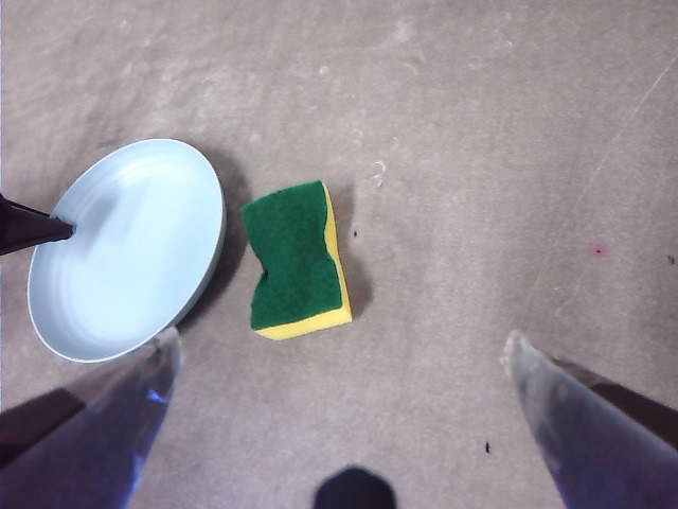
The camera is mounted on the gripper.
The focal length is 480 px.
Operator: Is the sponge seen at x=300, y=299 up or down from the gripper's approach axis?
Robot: Down
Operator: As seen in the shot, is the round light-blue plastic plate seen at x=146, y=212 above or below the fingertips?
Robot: Above
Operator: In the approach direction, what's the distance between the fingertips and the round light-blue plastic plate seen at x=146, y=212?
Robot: 30.0 centimeters
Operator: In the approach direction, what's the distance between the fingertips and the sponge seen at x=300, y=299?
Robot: 16.5 centimeters
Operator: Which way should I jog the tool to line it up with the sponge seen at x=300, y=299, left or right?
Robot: Left
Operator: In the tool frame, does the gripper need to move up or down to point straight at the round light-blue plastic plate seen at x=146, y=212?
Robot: Down
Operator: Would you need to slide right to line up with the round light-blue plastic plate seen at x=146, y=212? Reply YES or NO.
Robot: NO
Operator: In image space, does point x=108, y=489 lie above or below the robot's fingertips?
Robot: Below
